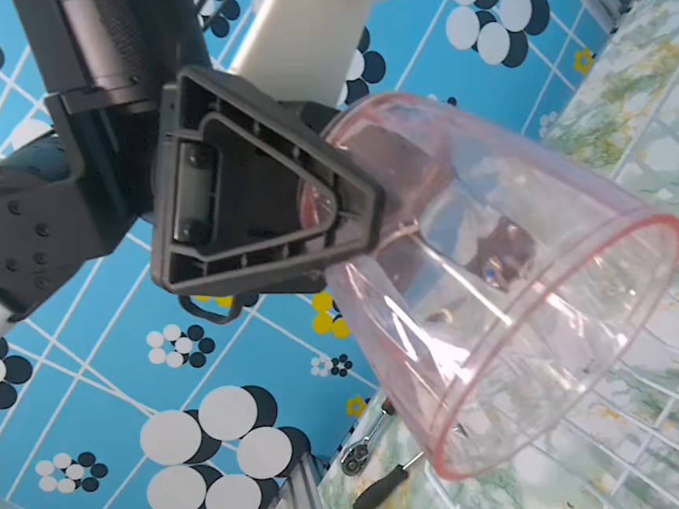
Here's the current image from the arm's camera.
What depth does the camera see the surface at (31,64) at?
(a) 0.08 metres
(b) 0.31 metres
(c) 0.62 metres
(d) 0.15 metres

(c) 0.62 metres

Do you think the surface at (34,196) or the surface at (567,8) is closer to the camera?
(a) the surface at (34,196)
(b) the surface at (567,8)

(a) the surface at (34,196)

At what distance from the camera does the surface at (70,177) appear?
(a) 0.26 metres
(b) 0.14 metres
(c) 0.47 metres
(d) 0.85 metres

(a) 0.26 metres

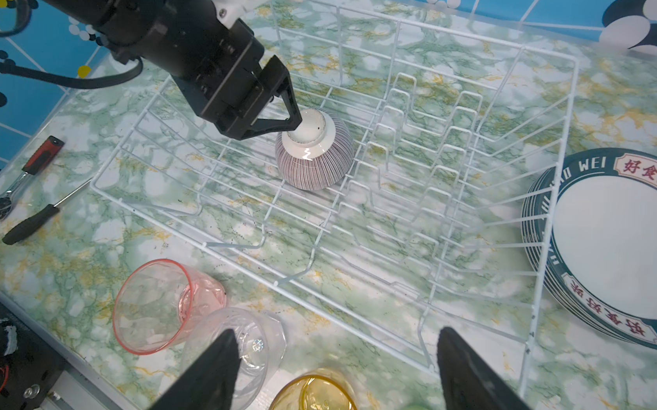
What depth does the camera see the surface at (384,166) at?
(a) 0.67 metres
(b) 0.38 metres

(b) 0.38 metres

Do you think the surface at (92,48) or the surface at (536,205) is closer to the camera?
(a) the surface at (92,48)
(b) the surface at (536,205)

(b) the surface at (536,205)

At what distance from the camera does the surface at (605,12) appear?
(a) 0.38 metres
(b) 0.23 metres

(a) 0.38 metres

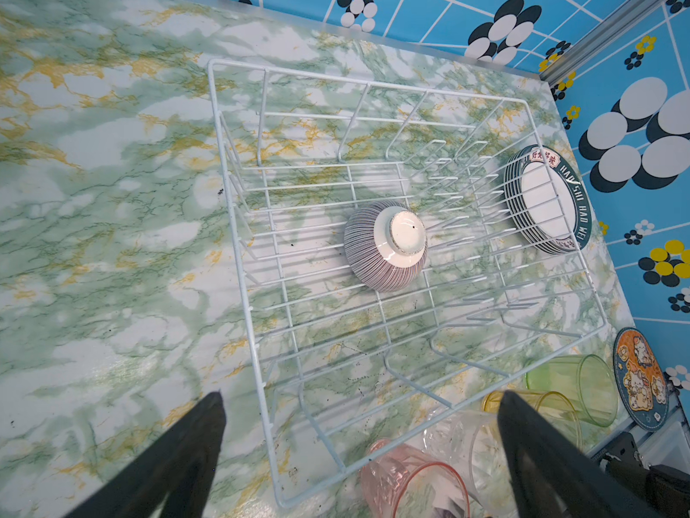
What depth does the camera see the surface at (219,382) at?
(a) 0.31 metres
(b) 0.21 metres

(a) 0.31 metres

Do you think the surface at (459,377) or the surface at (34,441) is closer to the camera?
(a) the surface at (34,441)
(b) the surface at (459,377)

(a) the surface at (34,441)

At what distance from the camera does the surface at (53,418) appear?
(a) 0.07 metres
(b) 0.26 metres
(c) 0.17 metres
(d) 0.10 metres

(b) 0.26 metres

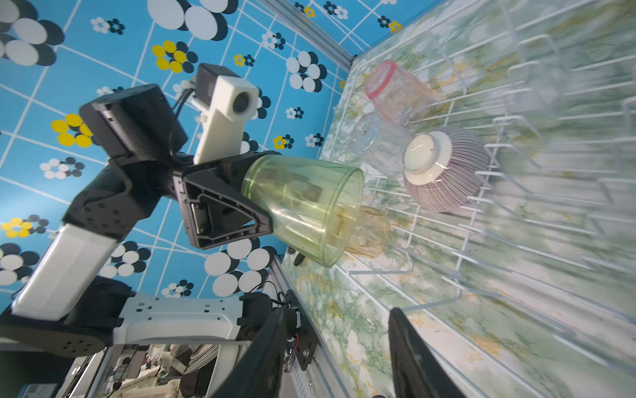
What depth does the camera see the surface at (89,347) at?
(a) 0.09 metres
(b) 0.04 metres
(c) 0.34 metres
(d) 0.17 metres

(c) 0.34 metres

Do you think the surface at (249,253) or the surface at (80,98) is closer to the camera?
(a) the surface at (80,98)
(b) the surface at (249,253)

(a) the surface at (80,98)

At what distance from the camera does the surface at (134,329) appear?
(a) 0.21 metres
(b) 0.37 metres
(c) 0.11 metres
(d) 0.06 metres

(b) 0.37 metres

